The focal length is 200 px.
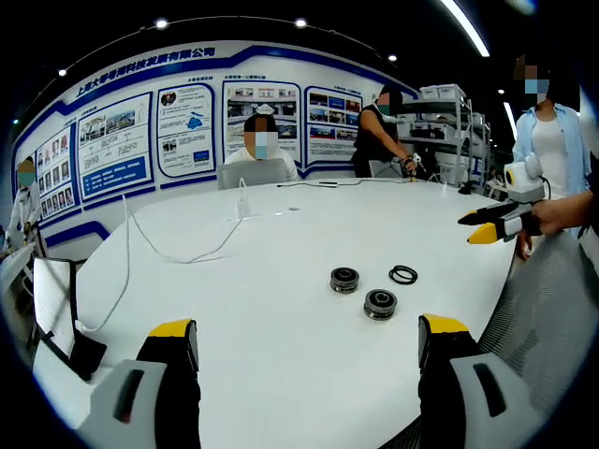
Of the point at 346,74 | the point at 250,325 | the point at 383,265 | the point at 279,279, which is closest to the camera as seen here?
the point at 250,325

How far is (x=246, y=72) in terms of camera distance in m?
1.672

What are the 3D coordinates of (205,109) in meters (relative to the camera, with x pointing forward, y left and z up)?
(1.662, 1.080, 1.291)

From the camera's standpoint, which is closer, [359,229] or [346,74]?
[359,229]

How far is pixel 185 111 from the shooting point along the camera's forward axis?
1563mm

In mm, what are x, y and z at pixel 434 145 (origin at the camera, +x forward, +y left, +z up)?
(2058, -1718, 1115)

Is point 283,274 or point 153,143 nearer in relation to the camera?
point 283,274

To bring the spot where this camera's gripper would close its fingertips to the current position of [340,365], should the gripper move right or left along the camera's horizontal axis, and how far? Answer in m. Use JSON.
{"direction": "right", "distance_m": 0.031}

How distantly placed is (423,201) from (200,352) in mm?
929

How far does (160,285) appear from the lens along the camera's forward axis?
0.858 ft

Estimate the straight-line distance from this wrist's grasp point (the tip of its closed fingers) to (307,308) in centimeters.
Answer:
13.3

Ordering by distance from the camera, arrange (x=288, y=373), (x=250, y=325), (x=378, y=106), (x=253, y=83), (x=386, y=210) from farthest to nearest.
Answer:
(x=253, y=83), (x=378, y=106), (x=386, y=210), (x=250, y=325), (x=288, y=373)

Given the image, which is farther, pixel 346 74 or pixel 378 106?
pixel 346 74

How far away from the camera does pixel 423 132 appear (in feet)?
6.688

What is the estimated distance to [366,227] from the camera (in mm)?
494

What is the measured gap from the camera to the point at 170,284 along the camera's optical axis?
269mm

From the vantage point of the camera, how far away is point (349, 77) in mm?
2212

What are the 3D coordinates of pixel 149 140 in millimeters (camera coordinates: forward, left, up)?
(1478, 1676, 951)

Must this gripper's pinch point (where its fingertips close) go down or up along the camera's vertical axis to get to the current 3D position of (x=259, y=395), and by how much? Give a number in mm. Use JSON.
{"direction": "down", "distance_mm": 90}

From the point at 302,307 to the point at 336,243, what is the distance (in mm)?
197

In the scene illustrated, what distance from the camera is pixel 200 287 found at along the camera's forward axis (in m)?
0.271

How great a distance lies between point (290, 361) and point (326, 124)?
2688 millimetres

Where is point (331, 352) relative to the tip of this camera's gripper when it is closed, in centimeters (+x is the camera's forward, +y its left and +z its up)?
(6.1, -2.4, -6.9)

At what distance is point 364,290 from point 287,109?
7.829ft

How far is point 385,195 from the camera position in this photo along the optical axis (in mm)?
878

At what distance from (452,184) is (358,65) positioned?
7.236ft

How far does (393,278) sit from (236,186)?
107.2 centimetres
